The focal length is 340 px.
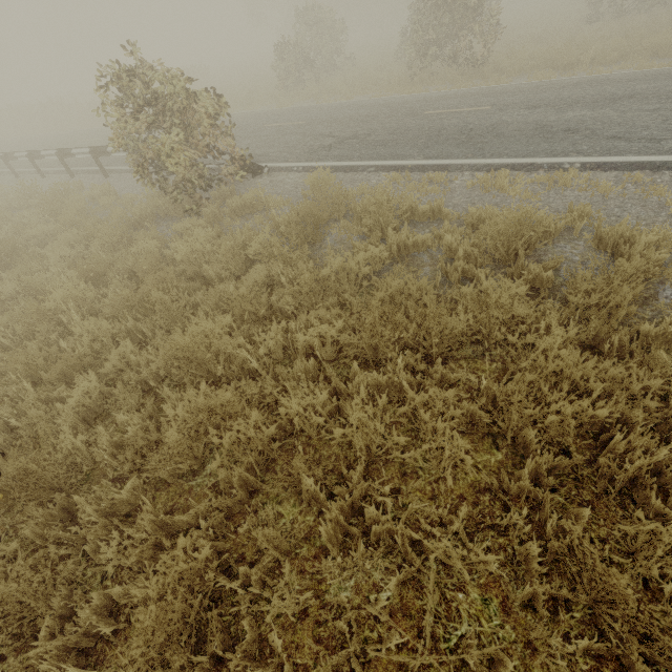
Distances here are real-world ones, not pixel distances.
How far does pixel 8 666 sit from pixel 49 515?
95cm

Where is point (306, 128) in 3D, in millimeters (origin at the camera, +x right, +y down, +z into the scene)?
(-955, -6620, 10727)

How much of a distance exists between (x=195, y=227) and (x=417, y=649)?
6.75 m

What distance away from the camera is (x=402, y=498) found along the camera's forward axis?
8.89 feet

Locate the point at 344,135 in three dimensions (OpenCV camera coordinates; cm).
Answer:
(25, -559, 939)

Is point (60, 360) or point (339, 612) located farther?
point (60, 360)

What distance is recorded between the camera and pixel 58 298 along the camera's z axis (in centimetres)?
495

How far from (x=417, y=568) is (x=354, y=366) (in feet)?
5.60

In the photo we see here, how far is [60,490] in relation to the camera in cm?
313

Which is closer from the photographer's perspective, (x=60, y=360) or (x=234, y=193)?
(x=60, y=360)

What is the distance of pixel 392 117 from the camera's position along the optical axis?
9945 mm

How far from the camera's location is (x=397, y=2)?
34969mm

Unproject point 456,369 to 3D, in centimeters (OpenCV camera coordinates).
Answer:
(126, 35, 353)

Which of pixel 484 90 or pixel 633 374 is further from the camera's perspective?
pixel 484 90

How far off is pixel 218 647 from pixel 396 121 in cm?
1122

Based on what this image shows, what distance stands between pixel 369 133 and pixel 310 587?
9.98 meters

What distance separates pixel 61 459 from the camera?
3.28m

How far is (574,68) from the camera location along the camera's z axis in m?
11.5

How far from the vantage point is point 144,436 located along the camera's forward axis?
3.18m

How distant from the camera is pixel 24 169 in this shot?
14.3 metres

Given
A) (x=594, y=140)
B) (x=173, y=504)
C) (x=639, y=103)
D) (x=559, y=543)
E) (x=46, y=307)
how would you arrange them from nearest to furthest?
1. (x=559, y=543)
2. (x=173, y=504)
3. (x=46, y=307)
4. (x=594, y=140)
5. (x=639, y=103)

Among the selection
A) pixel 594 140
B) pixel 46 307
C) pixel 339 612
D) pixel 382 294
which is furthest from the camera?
pixel 594 140
